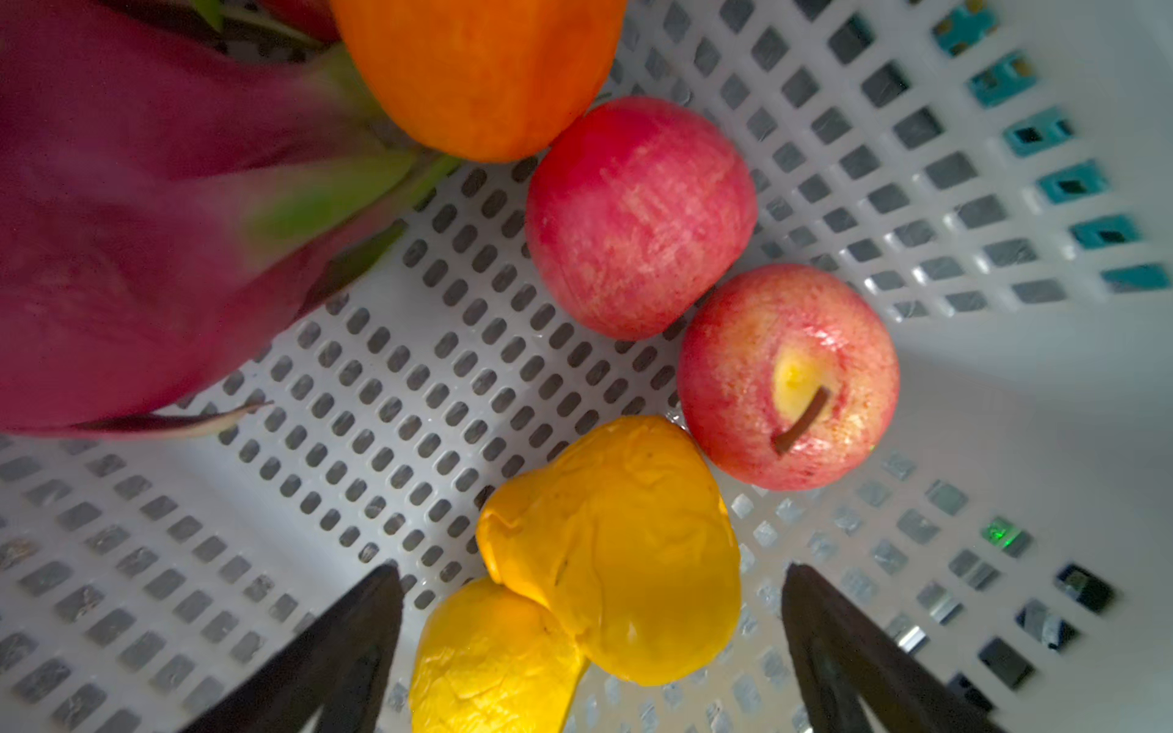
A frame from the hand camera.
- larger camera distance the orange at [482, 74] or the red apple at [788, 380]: The red apple.
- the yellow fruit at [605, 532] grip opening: 0.049 m.
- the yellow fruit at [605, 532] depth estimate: 0.094 m.
